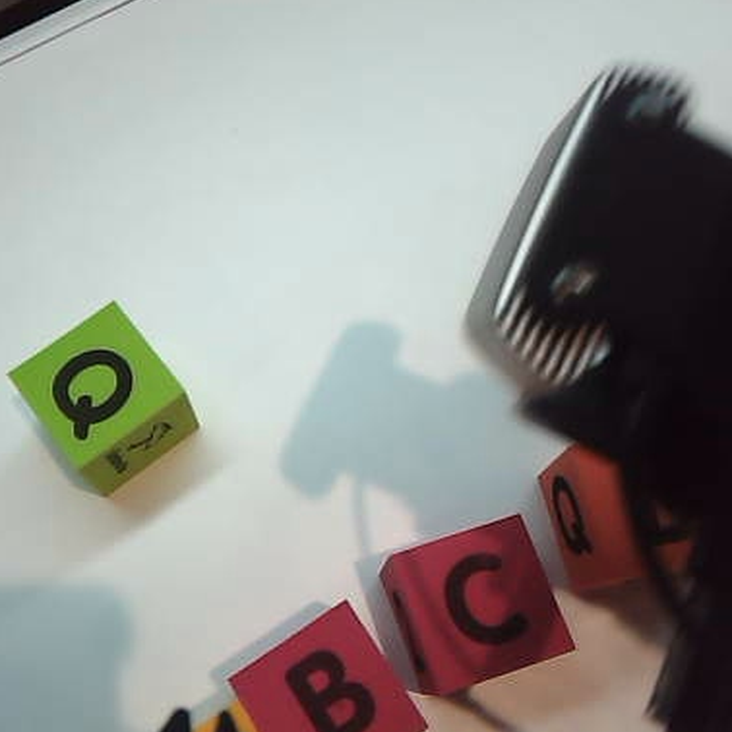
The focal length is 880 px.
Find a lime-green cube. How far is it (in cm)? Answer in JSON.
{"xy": [107, 399], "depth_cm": 34.2}
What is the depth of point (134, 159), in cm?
43.5
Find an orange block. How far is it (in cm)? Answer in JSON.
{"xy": [581, 487], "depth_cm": 33.0}
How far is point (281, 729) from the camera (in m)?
0.301
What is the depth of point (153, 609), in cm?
36.5
